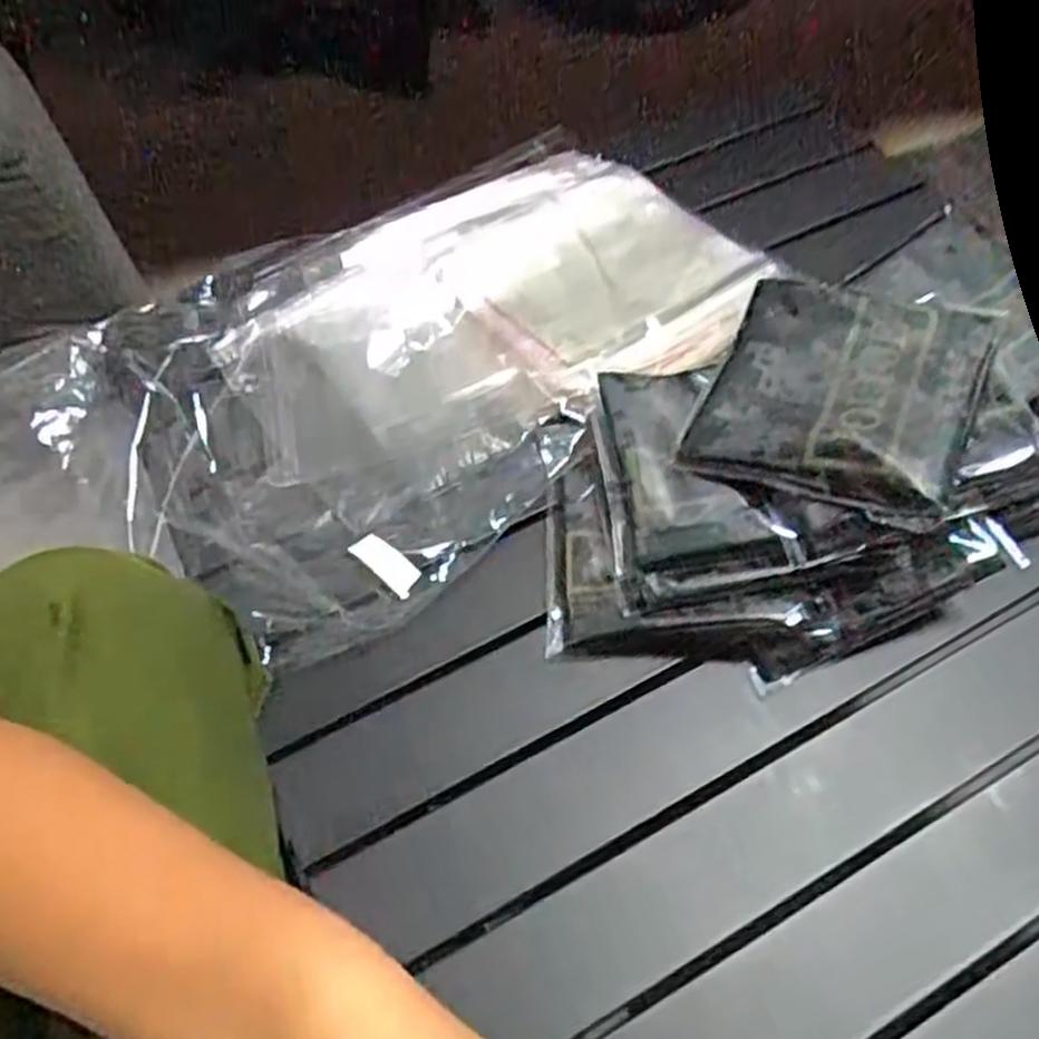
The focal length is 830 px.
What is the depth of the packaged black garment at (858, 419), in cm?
42.0
